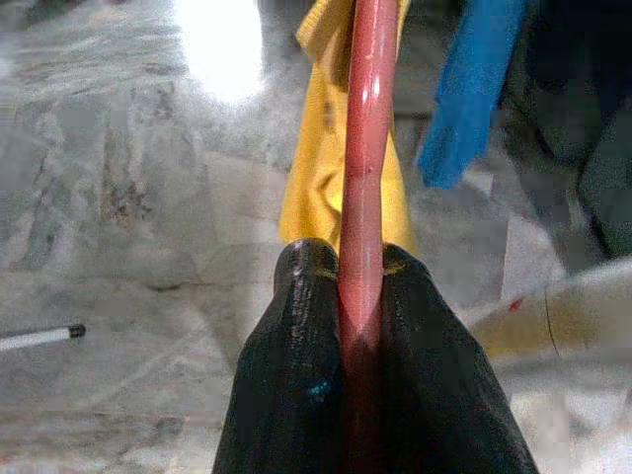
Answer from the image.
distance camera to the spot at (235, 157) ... 48 inches
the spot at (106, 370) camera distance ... 32 inches
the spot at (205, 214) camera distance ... 42 inches
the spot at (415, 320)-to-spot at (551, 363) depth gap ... 10 inches
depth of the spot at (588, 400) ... 33 inches
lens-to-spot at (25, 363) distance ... 32 inches
